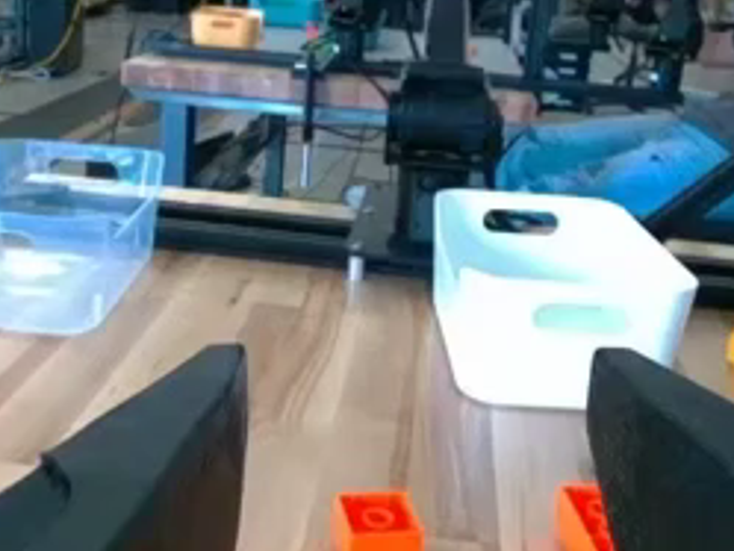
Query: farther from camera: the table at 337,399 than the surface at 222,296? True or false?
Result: false
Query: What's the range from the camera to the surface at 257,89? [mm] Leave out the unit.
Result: 1887
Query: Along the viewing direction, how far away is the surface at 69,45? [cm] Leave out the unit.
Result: 455.3
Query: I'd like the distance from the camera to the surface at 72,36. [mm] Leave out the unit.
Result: 4508
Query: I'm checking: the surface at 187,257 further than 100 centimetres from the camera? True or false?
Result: false
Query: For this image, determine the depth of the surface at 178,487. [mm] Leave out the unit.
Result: 74
